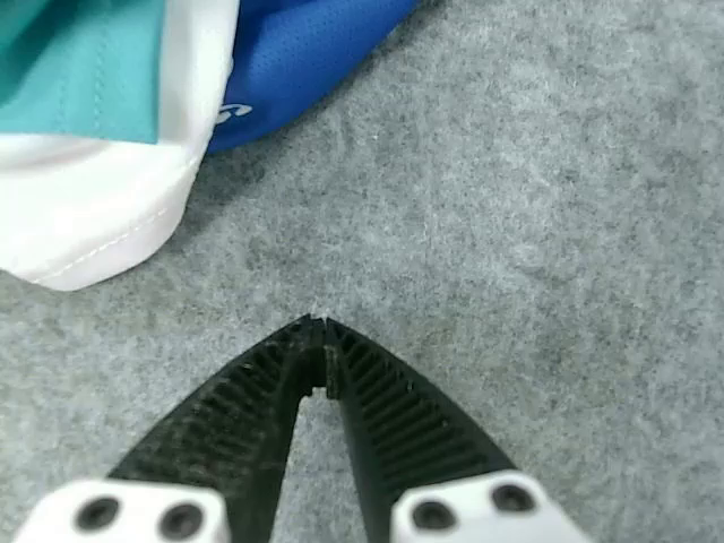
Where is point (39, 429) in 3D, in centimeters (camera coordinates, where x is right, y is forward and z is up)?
(-8.2, 13.4, -4.2)

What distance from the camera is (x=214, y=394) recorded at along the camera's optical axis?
0.096 m

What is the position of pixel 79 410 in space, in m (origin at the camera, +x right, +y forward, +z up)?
(-0.072, 0.134, -0.038)

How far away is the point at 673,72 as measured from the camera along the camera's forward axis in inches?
5.75

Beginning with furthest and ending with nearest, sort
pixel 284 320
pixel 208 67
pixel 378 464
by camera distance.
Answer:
pixel 284 320, pixel 208 67, pixel 378 464

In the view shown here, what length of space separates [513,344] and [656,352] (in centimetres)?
4.0

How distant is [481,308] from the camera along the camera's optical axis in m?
0.140

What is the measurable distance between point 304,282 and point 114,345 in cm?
5.2

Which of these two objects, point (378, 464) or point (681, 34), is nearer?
point (378, 464)

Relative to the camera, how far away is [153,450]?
0.274 feet

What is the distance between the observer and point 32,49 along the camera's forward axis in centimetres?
9.8

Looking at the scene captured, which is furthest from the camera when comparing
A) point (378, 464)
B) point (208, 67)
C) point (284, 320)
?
point (284, 320)

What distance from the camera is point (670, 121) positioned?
0.145 meters

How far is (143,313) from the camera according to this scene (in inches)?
5.39

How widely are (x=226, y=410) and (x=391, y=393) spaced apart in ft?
0.102

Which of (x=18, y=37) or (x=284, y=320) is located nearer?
(x=18, y=37)

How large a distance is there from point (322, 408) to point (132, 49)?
0.094 meters

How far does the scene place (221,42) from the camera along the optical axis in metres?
0.109

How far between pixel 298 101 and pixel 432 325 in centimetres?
6.8

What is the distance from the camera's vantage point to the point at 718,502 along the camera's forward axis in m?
0.139

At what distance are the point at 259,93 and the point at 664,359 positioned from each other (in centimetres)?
12.8

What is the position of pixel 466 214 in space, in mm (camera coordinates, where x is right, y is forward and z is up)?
(30, 141, 14)
